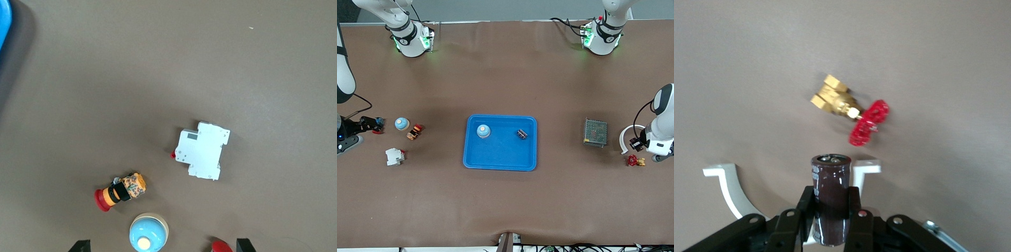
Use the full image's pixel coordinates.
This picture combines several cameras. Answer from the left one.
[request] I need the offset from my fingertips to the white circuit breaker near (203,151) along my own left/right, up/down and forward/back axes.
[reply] 0.046 meters right, then 0.042 meters up, then 0.188 meters forward.
